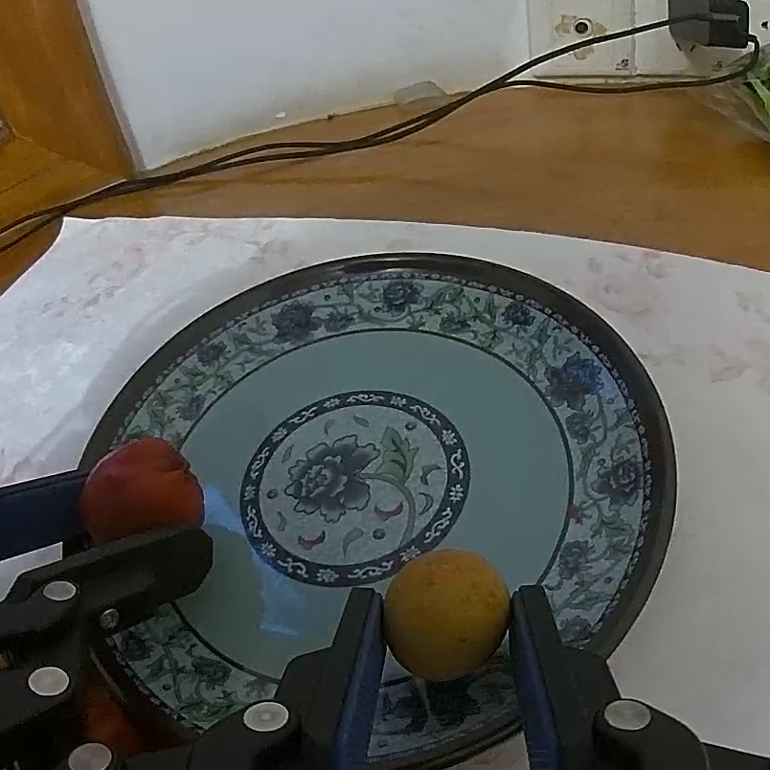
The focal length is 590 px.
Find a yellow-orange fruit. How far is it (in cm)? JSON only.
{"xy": [445, 613], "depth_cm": 10.8}
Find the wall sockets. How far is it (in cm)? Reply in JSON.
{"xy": [650, 54], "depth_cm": 38.3}
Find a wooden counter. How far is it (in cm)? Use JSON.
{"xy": [546, 185], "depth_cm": 28.9}
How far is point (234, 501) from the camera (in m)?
0.16
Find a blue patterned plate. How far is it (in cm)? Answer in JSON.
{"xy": [603, 424], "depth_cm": 16.0}
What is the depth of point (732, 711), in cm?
11.7
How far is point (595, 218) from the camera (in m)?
0.26
